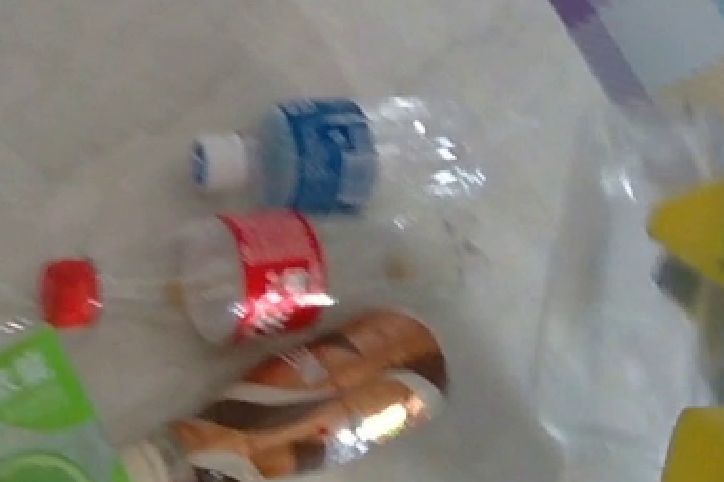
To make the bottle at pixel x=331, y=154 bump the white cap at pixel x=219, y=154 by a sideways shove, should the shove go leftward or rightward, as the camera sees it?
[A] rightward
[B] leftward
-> B
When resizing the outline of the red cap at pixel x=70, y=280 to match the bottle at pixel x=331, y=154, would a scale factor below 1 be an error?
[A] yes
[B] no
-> A
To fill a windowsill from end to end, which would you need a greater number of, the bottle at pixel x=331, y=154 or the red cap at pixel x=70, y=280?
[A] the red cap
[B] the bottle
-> A
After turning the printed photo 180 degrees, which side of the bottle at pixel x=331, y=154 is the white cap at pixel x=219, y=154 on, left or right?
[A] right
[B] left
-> A
